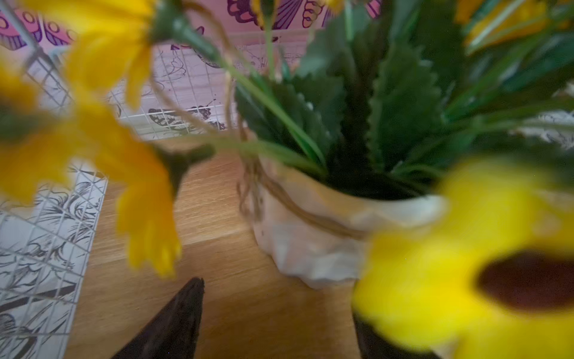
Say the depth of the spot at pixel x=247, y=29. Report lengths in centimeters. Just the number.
30.8

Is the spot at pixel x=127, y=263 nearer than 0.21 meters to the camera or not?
yes

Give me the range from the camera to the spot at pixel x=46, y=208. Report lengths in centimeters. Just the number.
15.0

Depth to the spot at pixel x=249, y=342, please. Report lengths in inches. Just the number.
4.2

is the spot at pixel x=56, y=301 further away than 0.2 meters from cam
no

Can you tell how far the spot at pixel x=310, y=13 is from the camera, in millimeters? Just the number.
316

